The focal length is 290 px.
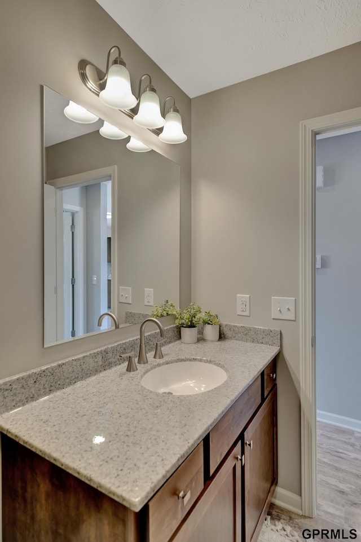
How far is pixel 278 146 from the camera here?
1.63 m

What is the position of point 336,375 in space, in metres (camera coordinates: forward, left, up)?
(2.50, -1.35, -0.90)

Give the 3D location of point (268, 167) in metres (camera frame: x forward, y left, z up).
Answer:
(1.65, -0.50, 0.59)

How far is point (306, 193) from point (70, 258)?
124 cm

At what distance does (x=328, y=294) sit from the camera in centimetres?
252

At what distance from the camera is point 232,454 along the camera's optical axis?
1.05m

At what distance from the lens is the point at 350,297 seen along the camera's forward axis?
2.41m

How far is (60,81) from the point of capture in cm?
108

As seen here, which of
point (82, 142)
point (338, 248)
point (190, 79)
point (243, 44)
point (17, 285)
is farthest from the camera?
point (338, 248)

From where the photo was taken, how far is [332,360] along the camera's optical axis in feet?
8.25

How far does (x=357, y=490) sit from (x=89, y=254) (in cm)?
204

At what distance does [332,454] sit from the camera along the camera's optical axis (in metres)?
2.04

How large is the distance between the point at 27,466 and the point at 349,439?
2372mm

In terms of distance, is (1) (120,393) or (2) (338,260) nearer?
(1) (120,393)

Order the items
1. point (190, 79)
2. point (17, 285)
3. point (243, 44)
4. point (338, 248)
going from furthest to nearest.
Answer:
1. point (338, 248)
2. point (190, 79)
3. point (243, 44)
4. point (17, 285)

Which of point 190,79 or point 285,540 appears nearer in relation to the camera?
point 285,540

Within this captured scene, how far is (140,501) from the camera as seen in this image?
0.56 meters

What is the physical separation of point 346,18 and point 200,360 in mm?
1700

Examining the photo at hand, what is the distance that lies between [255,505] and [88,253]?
134 cm

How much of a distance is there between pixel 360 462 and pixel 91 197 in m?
2.39

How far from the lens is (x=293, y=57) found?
1.53m

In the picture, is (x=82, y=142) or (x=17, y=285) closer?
(x=17, y=285)

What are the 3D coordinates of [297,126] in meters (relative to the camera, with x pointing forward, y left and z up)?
(1.57, -0.64, 0.79)
